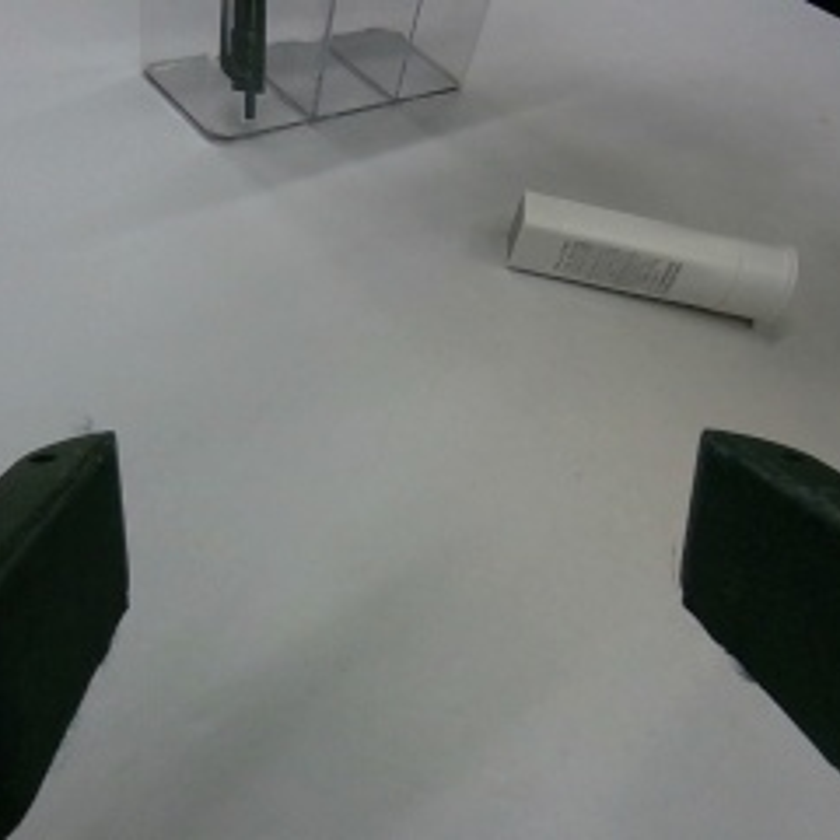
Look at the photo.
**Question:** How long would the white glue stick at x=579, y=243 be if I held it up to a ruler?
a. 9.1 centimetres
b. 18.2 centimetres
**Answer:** a

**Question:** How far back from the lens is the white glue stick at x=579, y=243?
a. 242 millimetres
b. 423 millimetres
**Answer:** a

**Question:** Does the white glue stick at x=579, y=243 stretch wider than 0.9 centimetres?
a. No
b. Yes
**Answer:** b

